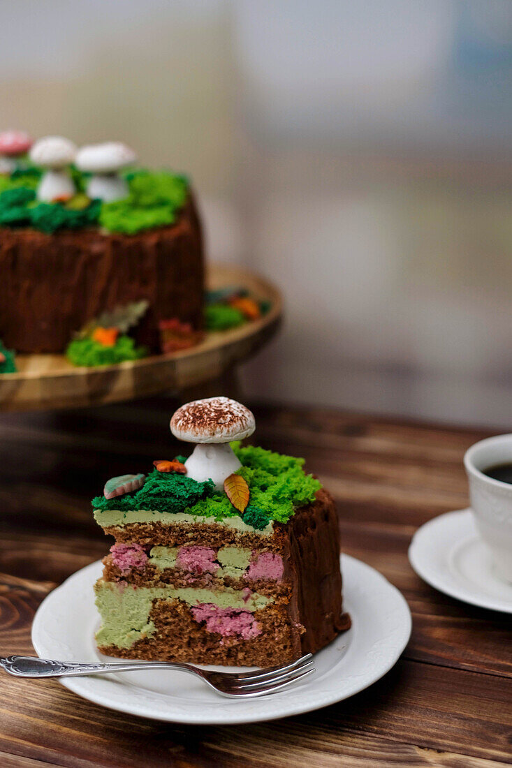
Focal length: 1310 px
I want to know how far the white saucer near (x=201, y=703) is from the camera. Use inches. 24.5 inches
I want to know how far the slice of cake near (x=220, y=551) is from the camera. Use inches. 25.8 inches
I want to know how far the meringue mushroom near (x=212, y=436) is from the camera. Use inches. 25.4 inches
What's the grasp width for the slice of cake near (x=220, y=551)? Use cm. 11.7 centimeters
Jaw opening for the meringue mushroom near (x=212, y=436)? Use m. 0.040 meters
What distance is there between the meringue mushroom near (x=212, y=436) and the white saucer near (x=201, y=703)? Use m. 0.128 meters
